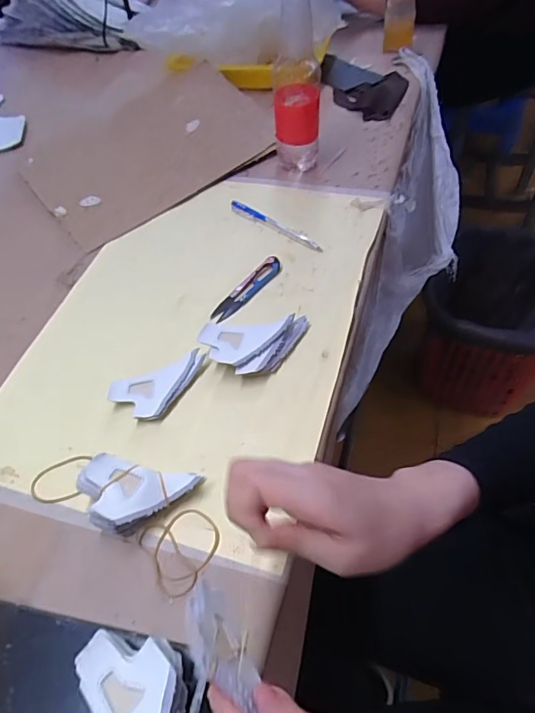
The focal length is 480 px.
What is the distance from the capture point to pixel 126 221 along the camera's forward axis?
596mm

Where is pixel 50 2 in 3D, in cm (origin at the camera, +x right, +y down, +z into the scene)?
(-39.4, -64.4, 87.4)

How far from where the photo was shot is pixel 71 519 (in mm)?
384

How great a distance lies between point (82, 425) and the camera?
43.1cm

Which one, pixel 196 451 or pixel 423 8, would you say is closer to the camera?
pixel 196 451

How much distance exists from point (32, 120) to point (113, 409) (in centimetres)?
55.0

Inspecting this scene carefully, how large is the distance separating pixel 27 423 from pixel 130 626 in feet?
0.664

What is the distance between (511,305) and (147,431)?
1005mm

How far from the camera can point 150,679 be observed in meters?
0.277

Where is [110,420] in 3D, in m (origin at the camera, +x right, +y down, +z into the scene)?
(-0.141, 0.057, 0.431)

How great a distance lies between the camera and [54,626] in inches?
12.54

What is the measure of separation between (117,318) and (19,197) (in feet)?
0.929

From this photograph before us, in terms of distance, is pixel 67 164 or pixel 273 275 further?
pixel 67 164

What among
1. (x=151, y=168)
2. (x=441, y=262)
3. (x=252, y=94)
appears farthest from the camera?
(x=441, y=262)

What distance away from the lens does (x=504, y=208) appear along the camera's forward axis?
1454 millimetres

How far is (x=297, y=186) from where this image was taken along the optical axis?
606 mm

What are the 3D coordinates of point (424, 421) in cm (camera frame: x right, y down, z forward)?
(38.6, 15.8, 117.8)

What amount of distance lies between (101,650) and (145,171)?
1.729 ft

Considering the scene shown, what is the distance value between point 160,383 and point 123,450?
69 millimetres

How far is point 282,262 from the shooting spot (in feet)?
1.731

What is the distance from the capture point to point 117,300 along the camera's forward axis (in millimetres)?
498

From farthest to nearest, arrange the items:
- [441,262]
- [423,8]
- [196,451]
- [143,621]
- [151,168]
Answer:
[423,8], [441,262], [151,168], [196,451], [143,621]

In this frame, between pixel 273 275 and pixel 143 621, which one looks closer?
pixel 143 621
